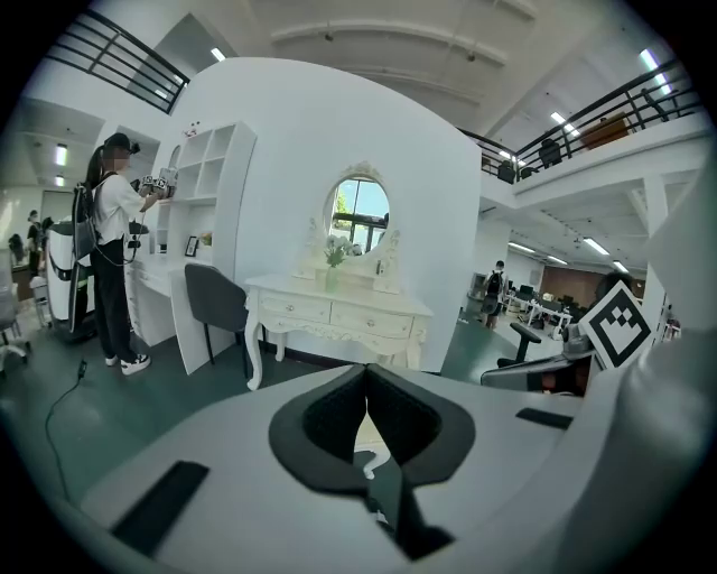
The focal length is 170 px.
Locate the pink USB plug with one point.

no pink USB plug visible

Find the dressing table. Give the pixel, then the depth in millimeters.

(x=335, y=313), 809mm

